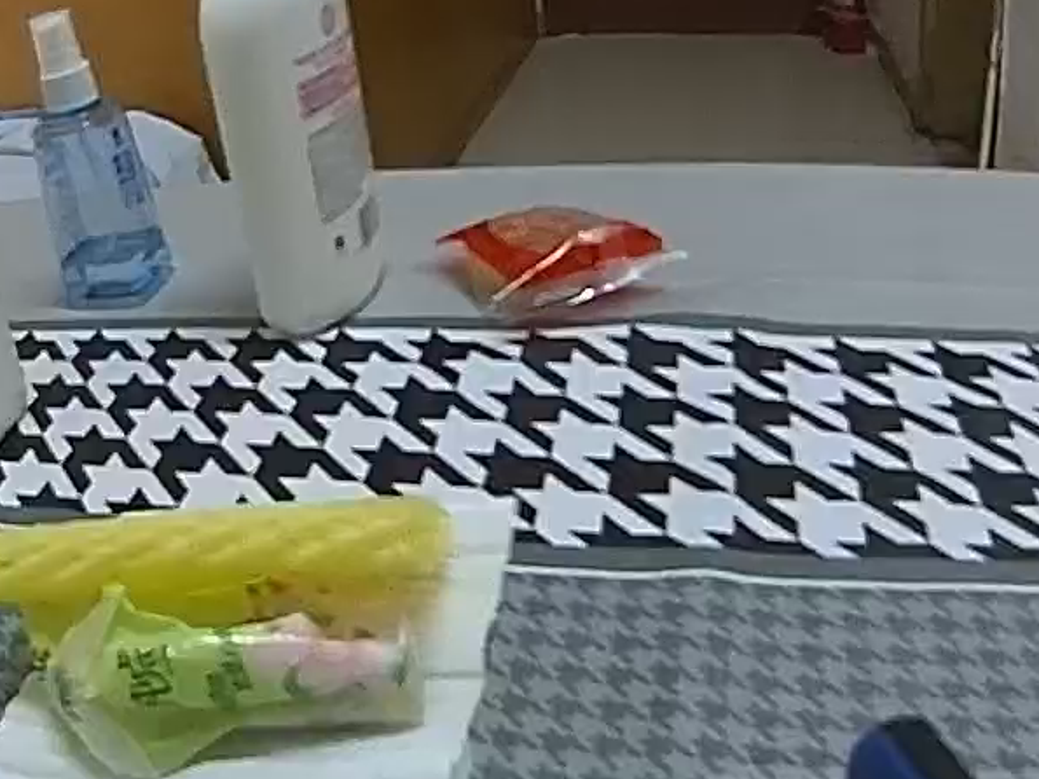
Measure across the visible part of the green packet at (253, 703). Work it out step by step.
Physical size: about 7.6 cm
Opposite edges: (47, 672), (392, 724)
Apparent size = sqrt((392 - 47)^2 + (724 - 672)^2) = 349 px
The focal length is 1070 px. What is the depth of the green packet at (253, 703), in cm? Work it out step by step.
Distance = focal length * physical size / apparent size = 1070 * 7.6 / 349 = 23.3 cm
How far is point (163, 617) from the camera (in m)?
0.23
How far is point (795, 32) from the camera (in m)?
3.48
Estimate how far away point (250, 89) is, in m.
0.35
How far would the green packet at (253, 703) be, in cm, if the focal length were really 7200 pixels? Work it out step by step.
Distance = focal length * physical size / apparent size = 7200 * 7.6 / 349 = 156.8 cm
